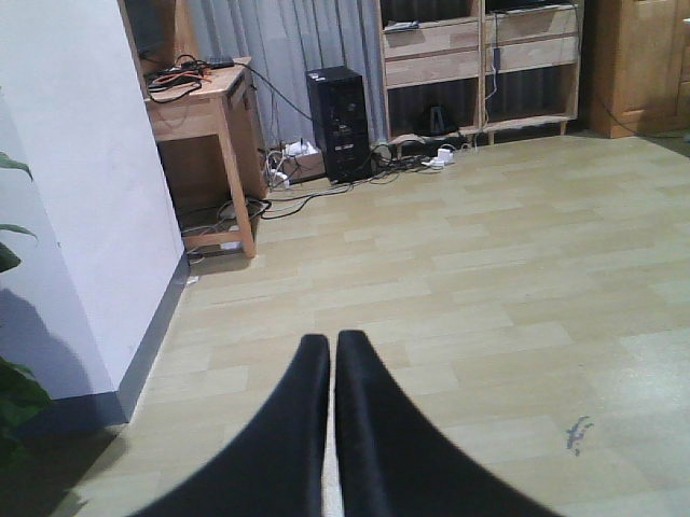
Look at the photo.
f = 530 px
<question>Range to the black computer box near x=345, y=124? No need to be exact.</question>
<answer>116 in</answer>
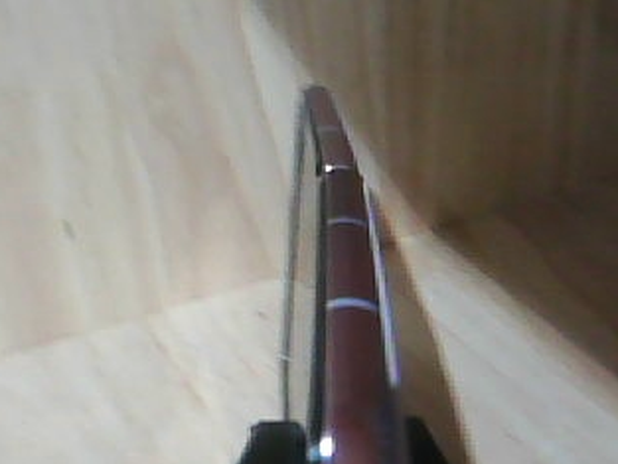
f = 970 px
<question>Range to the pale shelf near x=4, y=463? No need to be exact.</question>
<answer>9 in</answer>
